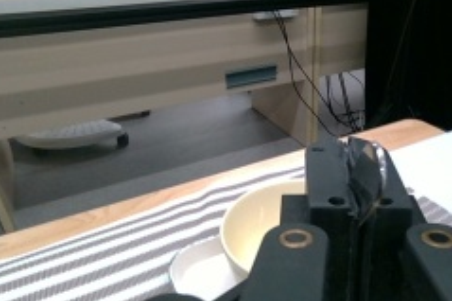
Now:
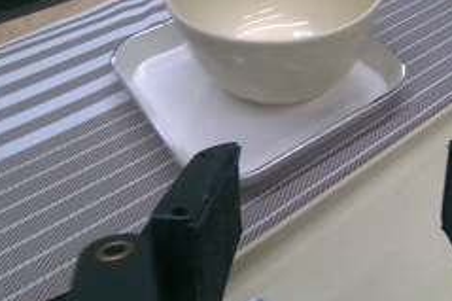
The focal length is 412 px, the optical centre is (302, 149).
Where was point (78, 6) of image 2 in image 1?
[148, 202]
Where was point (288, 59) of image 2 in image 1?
hidden
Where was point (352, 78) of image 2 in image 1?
hidden
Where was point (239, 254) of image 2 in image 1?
out of view
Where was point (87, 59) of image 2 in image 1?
[150, 258]
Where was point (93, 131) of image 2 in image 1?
out of view
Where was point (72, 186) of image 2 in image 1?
out of view
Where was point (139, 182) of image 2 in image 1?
out of view
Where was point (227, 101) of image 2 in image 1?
out of view
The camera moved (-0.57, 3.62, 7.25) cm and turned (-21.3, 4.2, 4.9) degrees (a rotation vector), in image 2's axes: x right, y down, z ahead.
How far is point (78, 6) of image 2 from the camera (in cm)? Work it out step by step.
Match in image 1: (148, 202)
Lens distortion: small
With the camera's turn undone = (148, 202) rotated by (21.3, -4.2, -4.9) degrees = (108, 61)
Disparity in y = 61 - 6 = 55 px
Pixels from centre = 61 - 149 = -88 px
Depth = (focal length * move down - pixels from centre * move ahead) / disparity = (412 * 3.62 - (-88) * 7.25) / 55 = (1491.44 - (-638)) / 55 = 2129.44 / 55 = 38.7 cm
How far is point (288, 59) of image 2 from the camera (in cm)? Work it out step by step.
Match in image 1: hidden, so can't triangulate
Estimated depth ~ 19.9 cm
